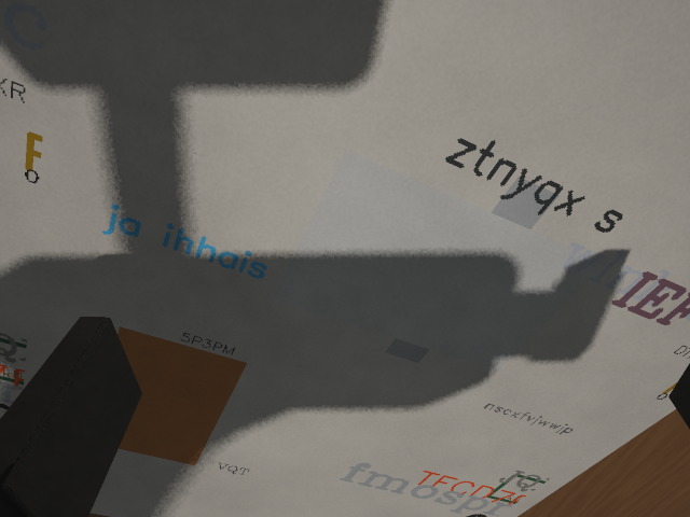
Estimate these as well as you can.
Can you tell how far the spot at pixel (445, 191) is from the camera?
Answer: 9.8 centimetres
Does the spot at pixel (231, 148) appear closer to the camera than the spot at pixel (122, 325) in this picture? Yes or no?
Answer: yes
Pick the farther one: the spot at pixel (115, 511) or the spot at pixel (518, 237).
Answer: the spot at pixel (115, 511)
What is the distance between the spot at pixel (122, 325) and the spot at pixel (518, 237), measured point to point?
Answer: 10.0 centimetres
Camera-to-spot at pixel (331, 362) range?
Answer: 13.0 centimetres
